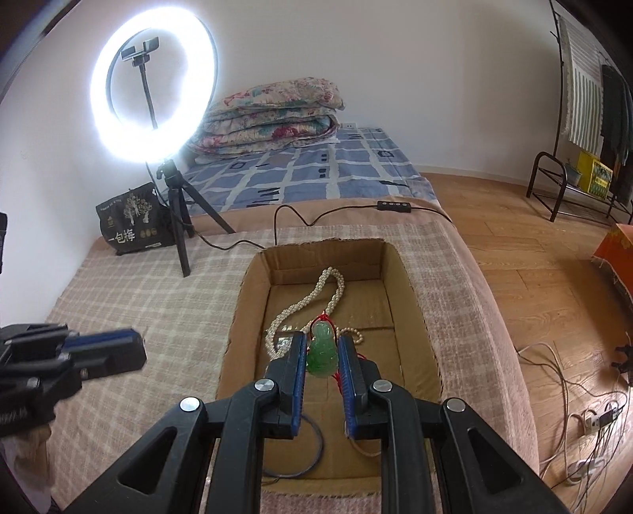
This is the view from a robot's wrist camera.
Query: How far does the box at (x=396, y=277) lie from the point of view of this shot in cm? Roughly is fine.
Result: 27
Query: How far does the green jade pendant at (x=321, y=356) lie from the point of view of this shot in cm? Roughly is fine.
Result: 12
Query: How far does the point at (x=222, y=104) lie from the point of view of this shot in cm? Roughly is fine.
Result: 81
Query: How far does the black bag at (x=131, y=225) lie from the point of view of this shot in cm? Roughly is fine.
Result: 43
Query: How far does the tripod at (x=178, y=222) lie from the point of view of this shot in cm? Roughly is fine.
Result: 37
